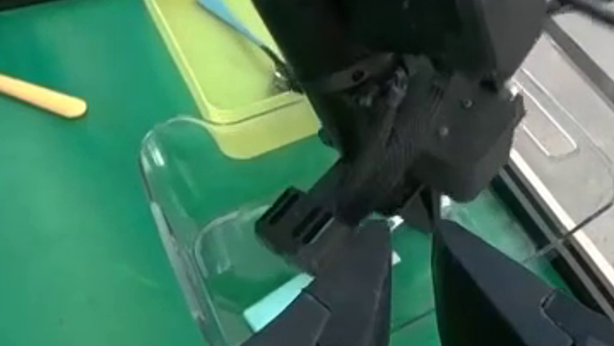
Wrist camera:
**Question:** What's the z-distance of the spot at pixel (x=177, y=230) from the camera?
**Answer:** 42.1 cm.

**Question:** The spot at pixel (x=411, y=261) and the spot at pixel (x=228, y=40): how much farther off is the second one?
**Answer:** The spot at pixel (x=228, y=40) sits 13.3 cm further back.

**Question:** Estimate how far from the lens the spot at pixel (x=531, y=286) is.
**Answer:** It's 7.4 cm away.

